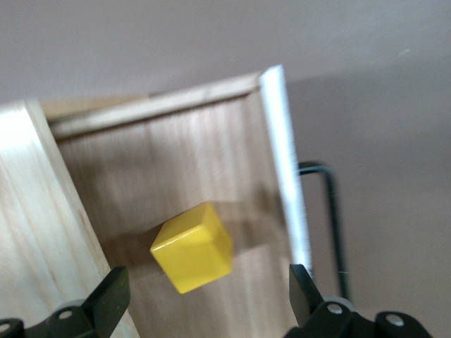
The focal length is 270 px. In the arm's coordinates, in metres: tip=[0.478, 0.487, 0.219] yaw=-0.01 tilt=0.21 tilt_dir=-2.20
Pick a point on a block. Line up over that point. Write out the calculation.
Block: at (192, 247)
Spot straight below the gripper: (227, 202)
Gap right in the picture ≈ -0.021 m
Gap up in the picture ≈ -0.013 m
Picture right, in the arm's axes = (cos(yaw), sin(yaw)) = (cos(-0.01), sin(-0.01)) = (1.000, -0.010)
Picture up, in the arm's axes = (-sin(yaw), cos(yaw)) = (0.010, 1.000)
Move = gap right × picture right + gap up × picture up = -0.021 × (1.000, -0.010) + (-0.013) × (0.010, 1.000) = (-0.021, -0.013) m
Target = tip + move = (0.478, 0.487) + (-0.021, -0.013) = (0.457, 0.474) m
Distance to move = √((-0.021)² + (-0.013)²) = 0.025 m
Lined up already (within 0.02 m)? 0.025 ≥ 0.02, so no
